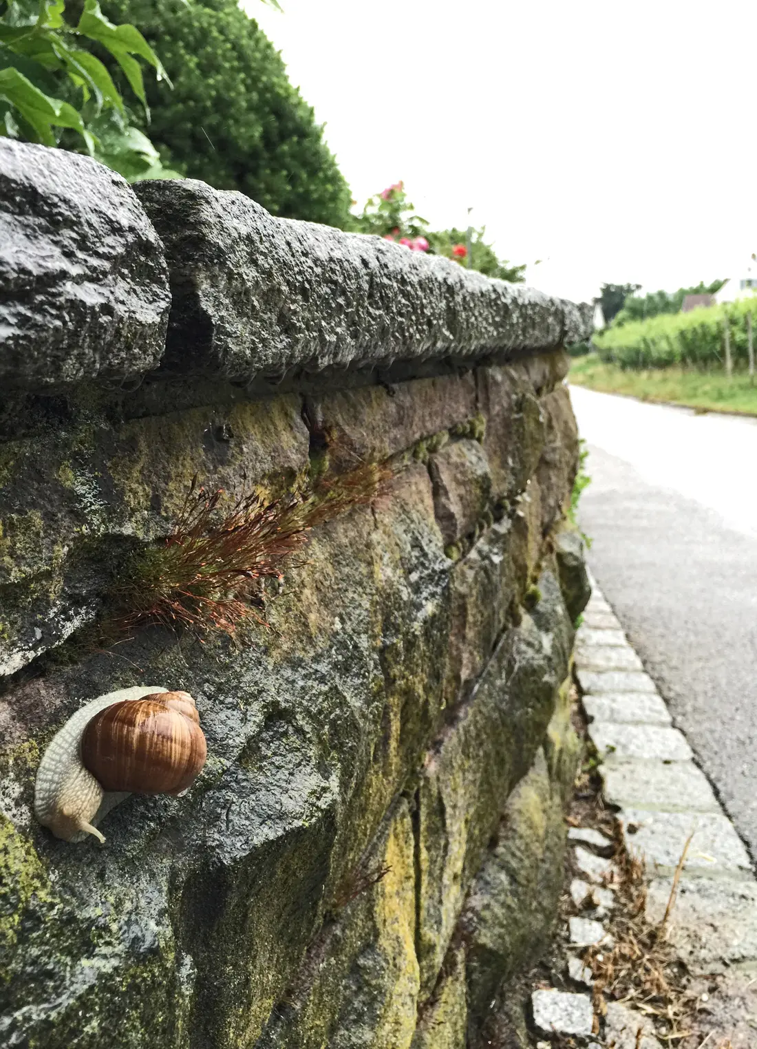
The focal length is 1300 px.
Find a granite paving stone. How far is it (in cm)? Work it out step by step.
Location: (640, 742)
Edge pixels: (589, 734), (690, 748)
Apparent size = sqrt((690 - 589)**2 + (748 - 734)**2) = 102 px
Actual size ~ 15.0 cm
Depth = focal length * actual size / apparent size = 1300 * 15.0 / 102 = 191.2 cm
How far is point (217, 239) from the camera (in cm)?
80.6
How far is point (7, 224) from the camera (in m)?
0.714
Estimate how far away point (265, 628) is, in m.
0.882
